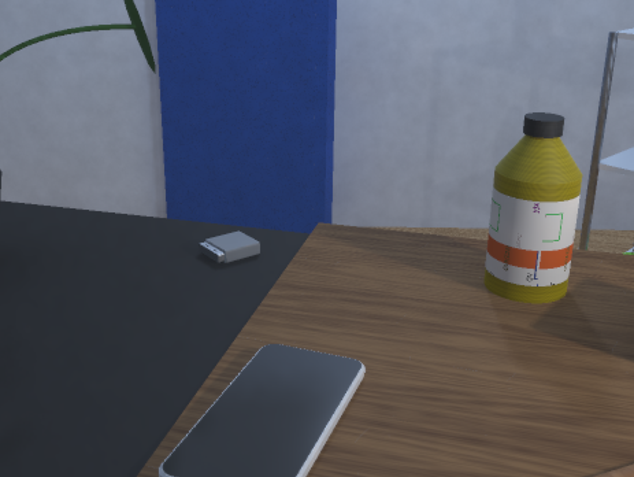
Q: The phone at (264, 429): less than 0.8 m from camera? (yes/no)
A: Yes
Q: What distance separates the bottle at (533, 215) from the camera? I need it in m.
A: 0.627 m
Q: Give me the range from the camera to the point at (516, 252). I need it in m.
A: 0.642 m
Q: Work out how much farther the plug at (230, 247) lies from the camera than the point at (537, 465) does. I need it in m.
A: 0.262 m
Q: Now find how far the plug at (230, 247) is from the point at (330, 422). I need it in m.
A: 0.274 m
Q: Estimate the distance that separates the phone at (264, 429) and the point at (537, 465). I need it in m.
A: 0.156 m
